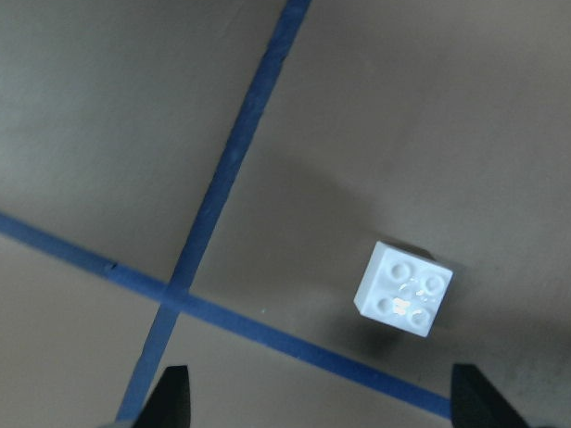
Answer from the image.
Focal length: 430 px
In the real scene, the surface at x=279, y=110 and the surface at x=75, y=143 are separated by 10 centimeters, point to point.
Looking through the camera, the surface at x=135, y=119 is about 20 centimeters away.
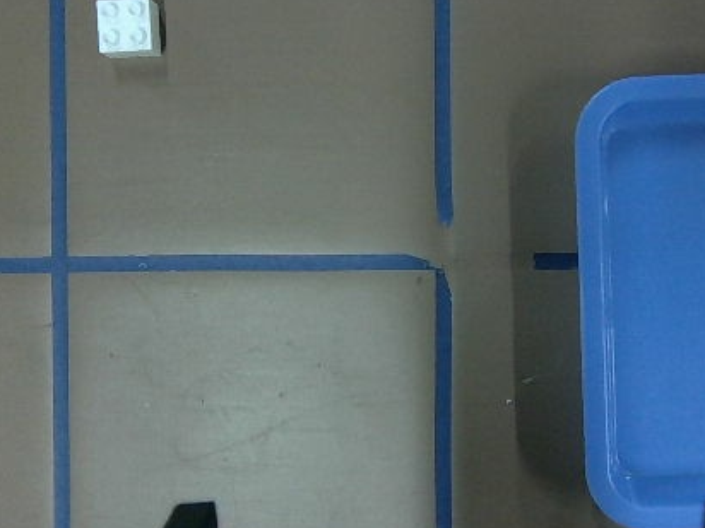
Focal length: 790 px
In the real scene, the surface at x=476, y=462 and the surface at x=142, y=188 are separated by 27 centimeters, point to point.
Looking through the camera, the surface at x=142, y=188 is about 50 centimeters away.
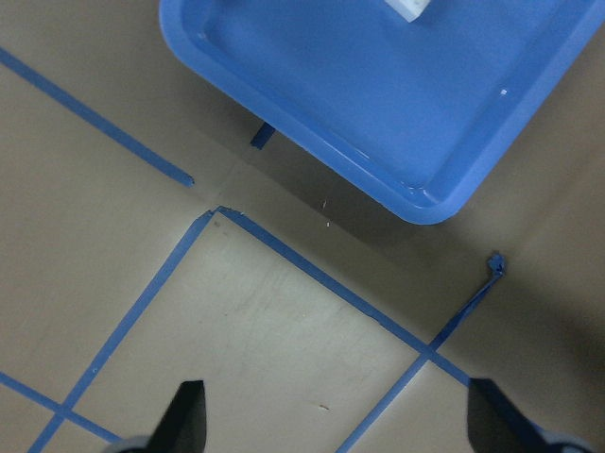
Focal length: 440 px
In the real scene, the surface at x=334, y=140 and the surface at x=521, y=51 are separated by 17 centimeters, point to point.
Looking through the camera, the surface at x=350, y=46 is about 34 centimeters away.
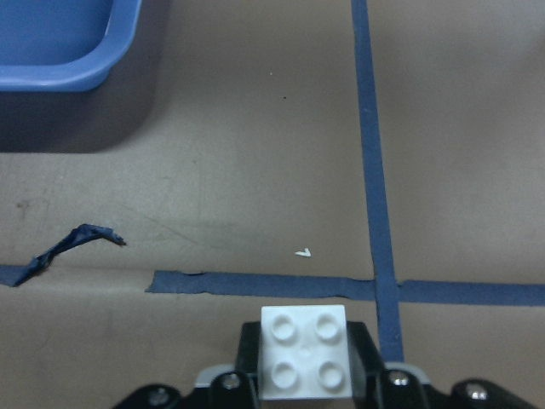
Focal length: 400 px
In the real scene, the surface at x=205, y=261 and the surface at x=352, y=233 are separated by 7 centimeters, point to point.
Looking through the camera, the surface at x=205, y=261 is about 18 centimeters away.
